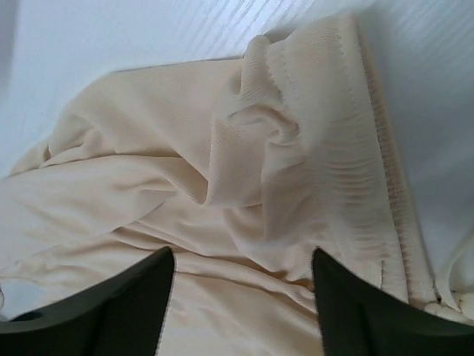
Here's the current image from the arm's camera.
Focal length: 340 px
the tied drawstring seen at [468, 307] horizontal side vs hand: right
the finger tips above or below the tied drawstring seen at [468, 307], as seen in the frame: above
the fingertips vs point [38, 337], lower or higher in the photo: higher
